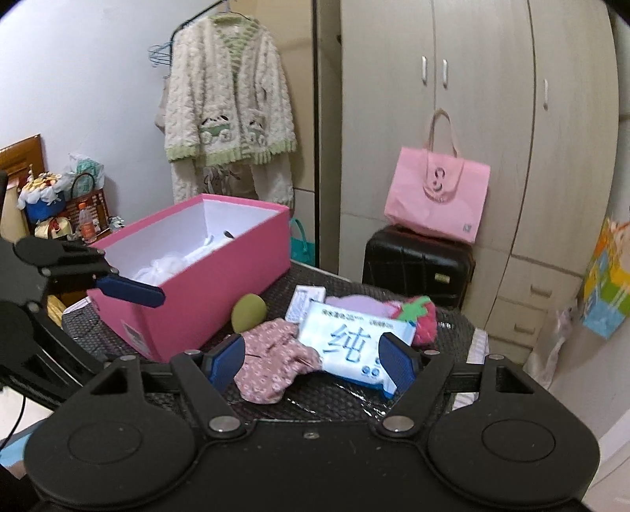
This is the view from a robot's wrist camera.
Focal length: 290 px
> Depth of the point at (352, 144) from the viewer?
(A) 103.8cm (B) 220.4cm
A
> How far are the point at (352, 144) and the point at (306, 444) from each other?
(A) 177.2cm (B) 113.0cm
B
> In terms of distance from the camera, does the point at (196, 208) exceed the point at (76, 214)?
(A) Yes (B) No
B
